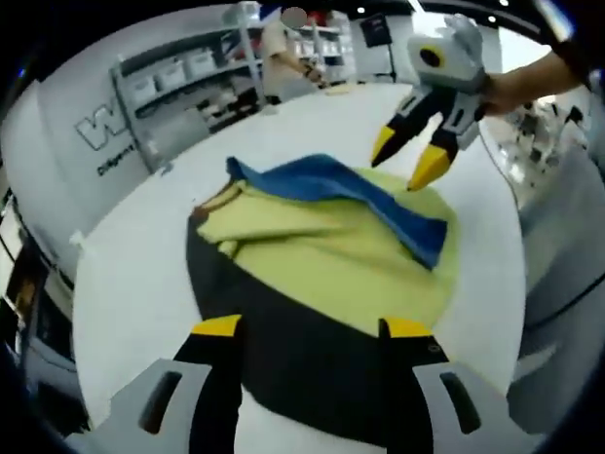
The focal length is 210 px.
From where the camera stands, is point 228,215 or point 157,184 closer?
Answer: point 228,215
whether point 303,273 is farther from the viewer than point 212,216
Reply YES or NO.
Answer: NO
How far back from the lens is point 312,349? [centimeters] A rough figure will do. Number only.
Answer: 16
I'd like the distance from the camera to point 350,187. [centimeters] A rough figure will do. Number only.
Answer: 31
